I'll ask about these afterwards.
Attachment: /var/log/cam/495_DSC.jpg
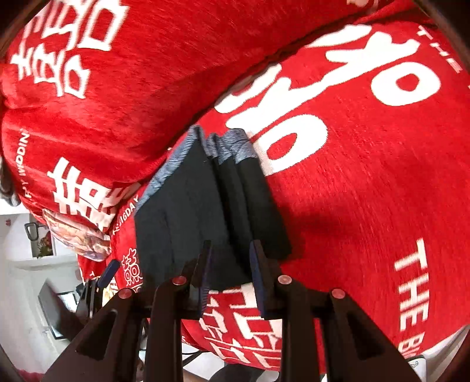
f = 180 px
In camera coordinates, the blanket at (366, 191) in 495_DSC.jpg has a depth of 14 cm.
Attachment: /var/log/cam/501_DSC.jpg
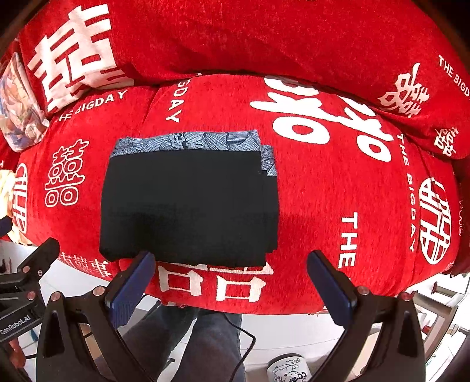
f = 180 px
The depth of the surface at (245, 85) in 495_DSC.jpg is 26 cm.
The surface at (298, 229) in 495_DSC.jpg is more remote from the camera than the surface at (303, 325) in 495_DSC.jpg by 14 cm.
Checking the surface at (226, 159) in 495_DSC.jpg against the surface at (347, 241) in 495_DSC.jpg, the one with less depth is the surface at (347, 241) in 495_DSC.jpg.
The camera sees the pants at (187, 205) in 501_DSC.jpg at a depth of 25 cm.
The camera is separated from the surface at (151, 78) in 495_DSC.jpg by 20 cm.
